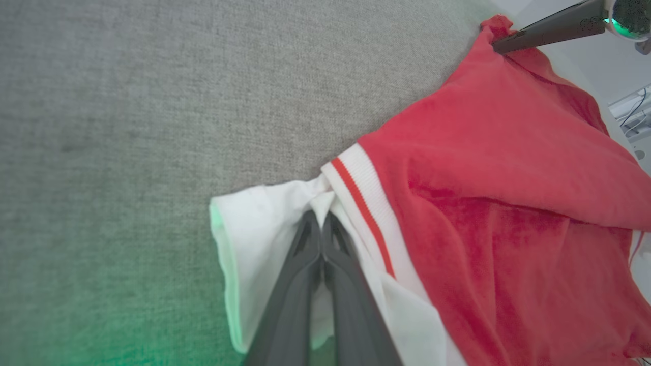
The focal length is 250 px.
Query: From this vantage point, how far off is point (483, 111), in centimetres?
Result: 16.2 cm
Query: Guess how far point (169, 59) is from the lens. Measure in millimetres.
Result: 97 mm
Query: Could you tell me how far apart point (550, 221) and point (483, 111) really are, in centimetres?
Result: 8.0 cm
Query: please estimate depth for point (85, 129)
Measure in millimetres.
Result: 79 mm
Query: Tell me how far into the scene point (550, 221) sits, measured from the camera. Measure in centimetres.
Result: 15.0 cm
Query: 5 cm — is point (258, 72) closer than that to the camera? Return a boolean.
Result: false
